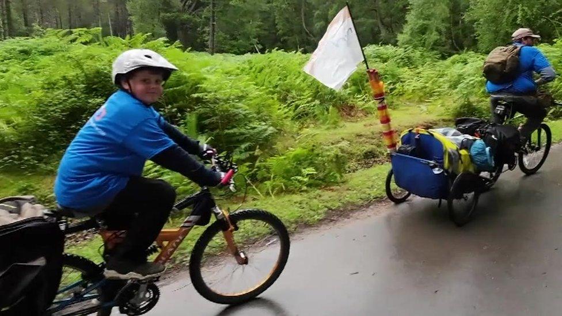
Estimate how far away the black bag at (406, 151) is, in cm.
561.3
